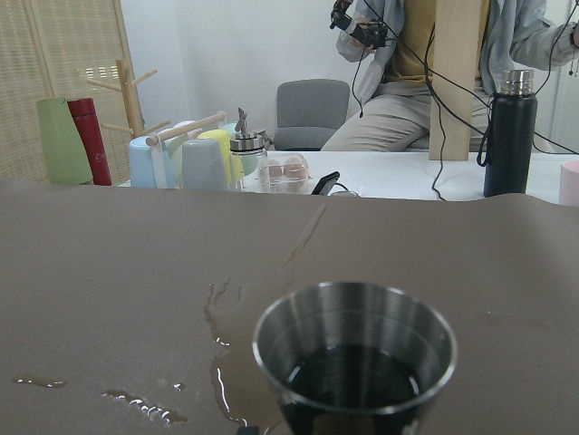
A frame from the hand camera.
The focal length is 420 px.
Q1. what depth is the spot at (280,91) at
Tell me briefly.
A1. The camera is 2.327 m from the spot at (280,91).

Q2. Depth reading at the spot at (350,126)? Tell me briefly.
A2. The depth is 1.337 m.

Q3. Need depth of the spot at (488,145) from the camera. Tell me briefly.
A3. Close to 0.761 m.

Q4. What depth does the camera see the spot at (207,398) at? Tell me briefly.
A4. Approximately 0.239 m.

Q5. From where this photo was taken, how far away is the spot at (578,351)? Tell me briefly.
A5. Somewhere near 0.252 m.

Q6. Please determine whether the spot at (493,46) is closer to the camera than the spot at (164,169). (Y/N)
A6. N.

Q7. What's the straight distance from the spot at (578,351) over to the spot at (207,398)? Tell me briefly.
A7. approx 0.222 m

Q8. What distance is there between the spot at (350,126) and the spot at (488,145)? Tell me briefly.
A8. Roughly 0.621 m in a straight line.

